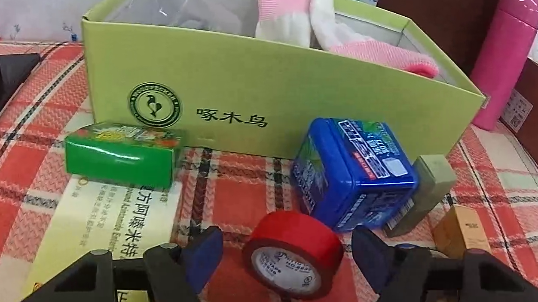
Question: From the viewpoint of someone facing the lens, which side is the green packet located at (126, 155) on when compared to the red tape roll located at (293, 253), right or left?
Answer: right

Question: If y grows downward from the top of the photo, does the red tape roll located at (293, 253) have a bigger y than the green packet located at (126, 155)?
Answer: yes

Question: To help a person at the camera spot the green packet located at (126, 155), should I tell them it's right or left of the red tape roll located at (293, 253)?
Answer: left

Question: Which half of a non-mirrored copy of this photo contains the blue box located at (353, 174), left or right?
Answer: right

